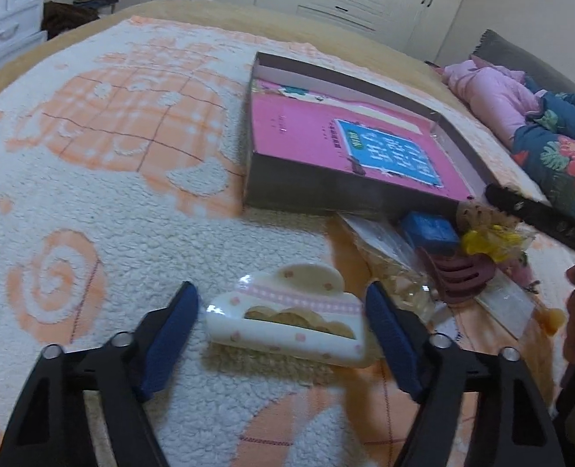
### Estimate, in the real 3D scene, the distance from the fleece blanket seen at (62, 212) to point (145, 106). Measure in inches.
5.2

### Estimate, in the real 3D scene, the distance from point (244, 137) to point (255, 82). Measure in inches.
5.0

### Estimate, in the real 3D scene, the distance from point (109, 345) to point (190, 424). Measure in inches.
1.8

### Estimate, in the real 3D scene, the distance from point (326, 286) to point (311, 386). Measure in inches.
1.8

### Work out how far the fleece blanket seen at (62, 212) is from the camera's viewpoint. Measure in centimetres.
11.4

